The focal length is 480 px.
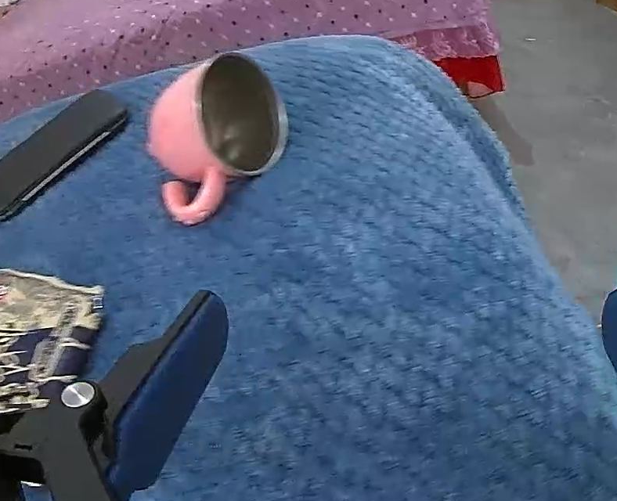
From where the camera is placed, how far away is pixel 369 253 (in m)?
0.23

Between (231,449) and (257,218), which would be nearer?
(231,449)

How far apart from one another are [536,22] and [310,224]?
1.90m

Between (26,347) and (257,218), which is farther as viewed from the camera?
(257,218)

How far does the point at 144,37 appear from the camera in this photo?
35.11 inches

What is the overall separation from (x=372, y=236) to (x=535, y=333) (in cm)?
9.5

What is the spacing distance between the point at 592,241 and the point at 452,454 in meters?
0.83

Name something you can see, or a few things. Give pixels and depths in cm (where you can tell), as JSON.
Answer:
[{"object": "printed wrapper", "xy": [5, 347]}, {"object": "black phone", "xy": [56, 151], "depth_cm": 37.2}, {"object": "blue blanket", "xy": [381, 292], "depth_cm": 21.8}, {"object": "pink mug", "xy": [217, 135]}]

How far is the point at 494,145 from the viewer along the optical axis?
403 millimetres

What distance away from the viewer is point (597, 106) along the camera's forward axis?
3.735 feet

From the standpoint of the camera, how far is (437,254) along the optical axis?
224 mm

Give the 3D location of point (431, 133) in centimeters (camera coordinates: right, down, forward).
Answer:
(8.1, -7.7, 30.7)

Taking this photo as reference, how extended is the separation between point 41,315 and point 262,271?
0.13m

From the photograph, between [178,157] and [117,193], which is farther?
[117,193]

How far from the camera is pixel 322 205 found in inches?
10.41

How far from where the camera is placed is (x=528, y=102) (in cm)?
122.3

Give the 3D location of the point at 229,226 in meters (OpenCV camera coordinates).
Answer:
(-0.045, -0.012, 0.272)

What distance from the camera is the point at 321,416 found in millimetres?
180
